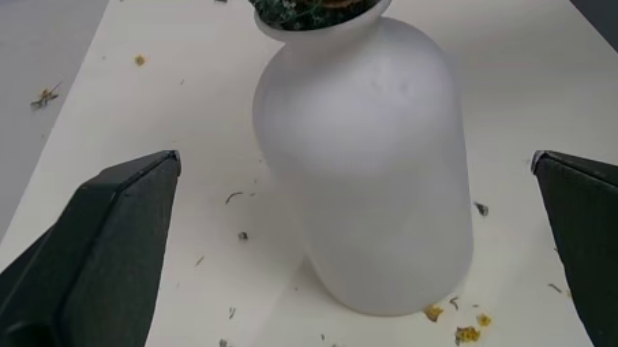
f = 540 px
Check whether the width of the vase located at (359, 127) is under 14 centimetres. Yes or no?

Yes

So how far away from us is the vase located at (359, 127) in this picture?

Looks like 16.5 centimetres.

